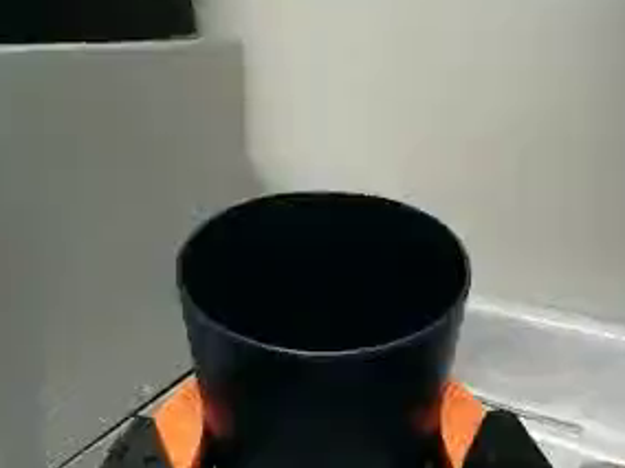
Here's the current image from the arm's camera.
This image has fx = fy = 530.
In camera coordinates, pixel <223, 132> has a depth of 49.7 cm.
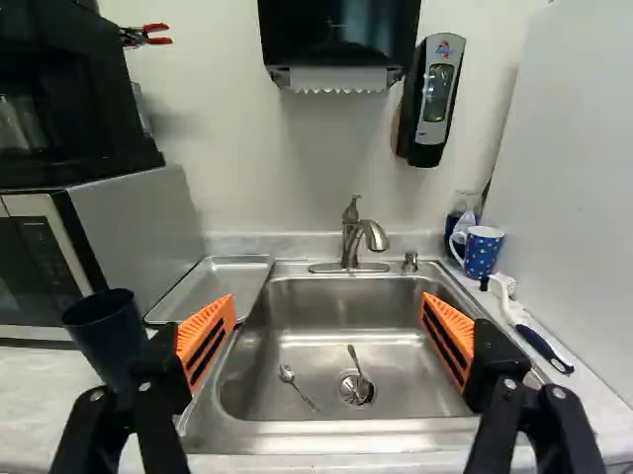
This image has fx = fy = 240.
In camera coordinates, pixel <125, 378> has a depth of 36.8 cm.
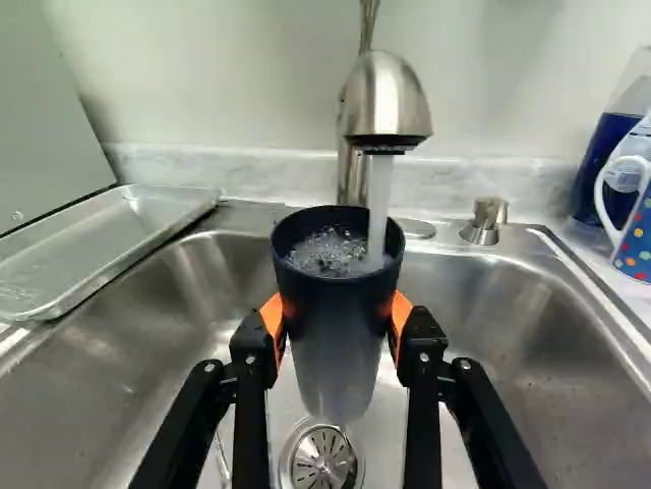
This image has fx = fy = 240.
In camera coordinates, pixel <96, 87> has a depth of 44.4 cm.
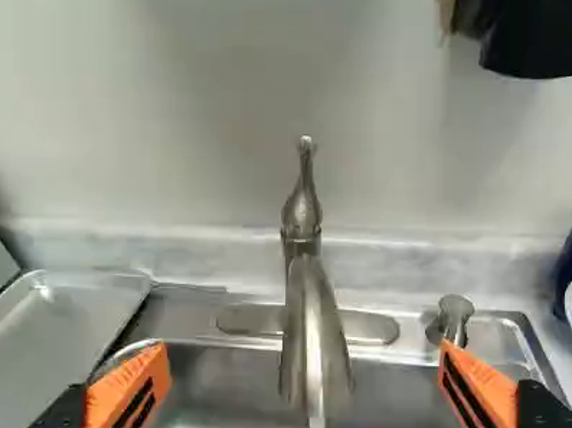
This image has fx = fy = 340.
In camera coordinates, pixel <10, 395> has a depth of 40.8 cm.
